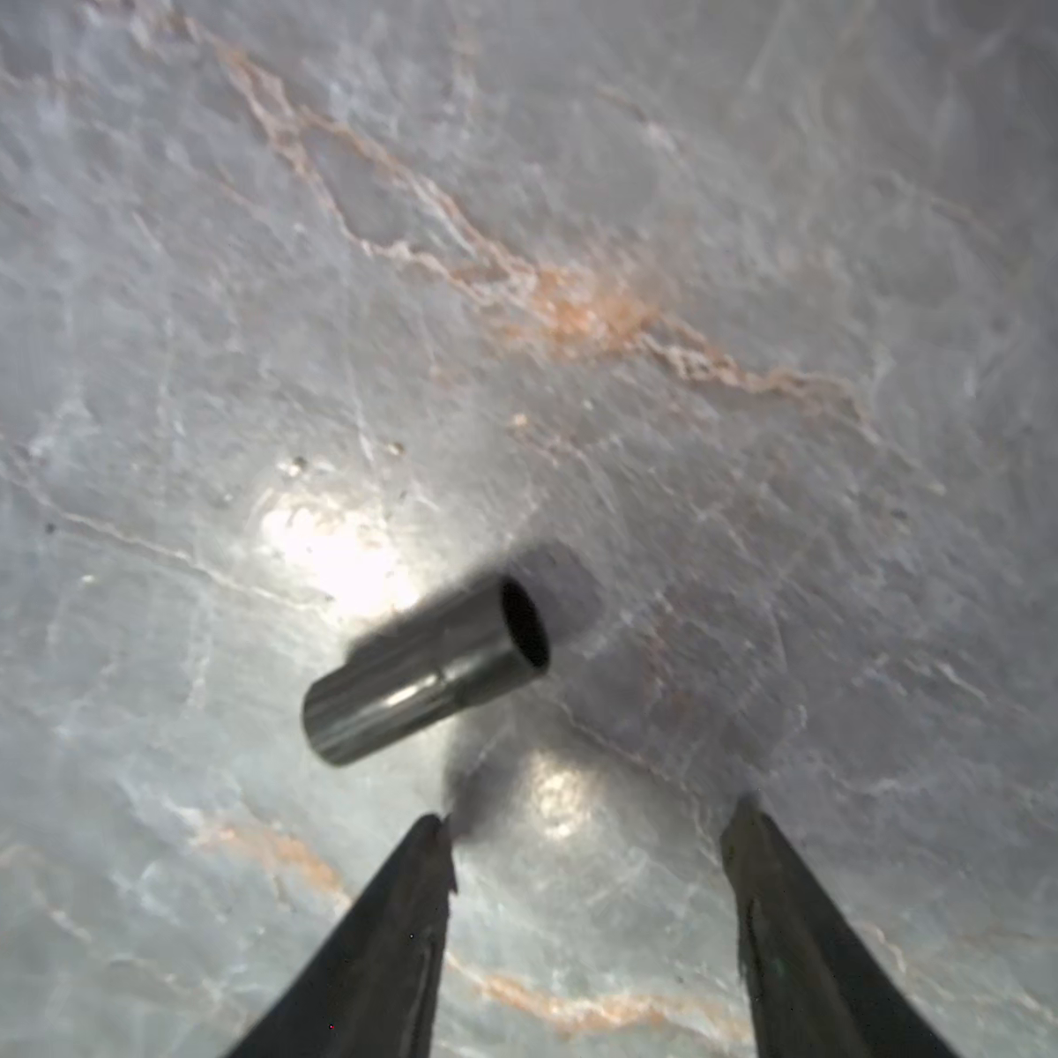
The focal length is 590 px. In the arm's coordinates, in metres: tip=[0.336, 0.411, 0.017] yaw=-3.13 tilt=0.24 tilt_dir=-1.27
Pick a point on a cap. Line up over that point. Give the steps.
Cap: at (425, 673)
Going straight down, the gripper lands at: (586, 829)
Offset right in the image: about -0.023 m
Offset up in the image: about 0.031 m
Image right, in the arm's axes = (cos(yaw), sin(yaw)) = (cos(-3.13), sin(-3.13)) = (-1.000, -0.012)
Image up, in the arm's axes = (-sin(yaw), cos(yaw)) = (0.012, -1.000)
Move = offset right * image right + offset up * image up = -0.023 * (-1.000, -0.012) + 0.031 * (0.012, -1.000) = (0.023, -0.031) m
Target = tip + move = (0.336, 0.411) + (0.023, -0.031) = (0.359, 0.380) m
Distance to move = sqrt(0.023^2 + (-0.031)^2) = 0.039 m
Lined up before moving (within 0.02 m)? 0.039 >= 0.02, so no
